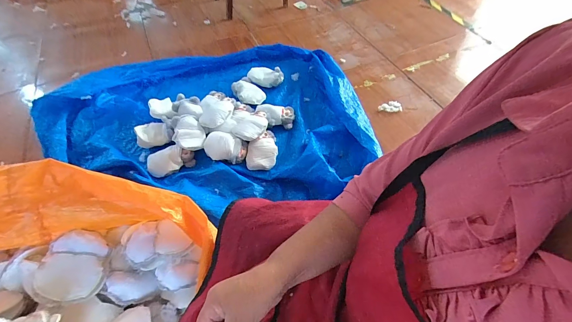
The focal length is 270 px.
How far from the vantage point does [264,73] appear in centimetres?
131.9

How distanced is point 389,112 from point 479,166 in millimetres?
1126

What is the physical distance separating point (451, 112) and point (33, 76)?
84.50 inches

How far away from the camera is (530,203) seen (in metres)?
0.15

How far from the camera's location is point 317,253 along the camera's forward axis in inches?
14.48

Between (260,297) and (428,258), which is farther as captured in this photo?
(260,297)

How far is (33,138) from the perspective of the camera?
3.721 feet

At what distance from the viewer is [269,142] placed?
110.2 centimetres

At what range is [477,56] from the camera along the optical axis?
1.52 meters

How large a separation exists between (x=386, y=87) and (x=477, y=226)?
1.31 meters

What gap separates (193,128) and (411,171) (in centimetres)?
97.4

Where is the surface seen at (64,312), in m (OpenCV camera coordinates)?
(-0.529, 0.361, 0.648)

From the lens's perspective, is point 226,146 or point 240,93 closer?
point 226,146

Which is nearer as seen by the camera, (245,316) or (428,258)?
(428,258)

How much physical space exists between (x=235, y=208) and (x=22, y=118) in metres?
1.27

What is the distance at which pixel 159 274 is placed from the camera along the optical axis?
2.278 ft

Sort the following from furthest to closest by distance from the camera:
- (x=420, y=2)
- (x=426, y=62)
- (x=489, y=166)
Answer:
1. (x=420, y=2)
2. (x=426, y=62)
3. (x=489, y=166)

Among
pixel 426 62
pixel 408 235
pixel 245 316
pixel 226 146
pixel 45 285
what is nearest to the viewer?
pixel 408 235

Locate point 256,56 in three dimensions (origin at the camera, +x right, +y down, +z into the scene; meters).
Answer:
(-0.150, -0.536, 1.398)

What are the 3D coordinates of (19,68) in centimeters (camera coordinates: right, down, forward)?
(-150.0, -51.8, 152.8)

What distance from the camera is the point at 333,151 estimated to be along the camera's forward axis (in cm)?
110.6

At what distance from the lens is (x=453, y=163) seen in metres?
0.23

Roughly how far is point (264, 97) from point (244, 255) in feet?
2.88
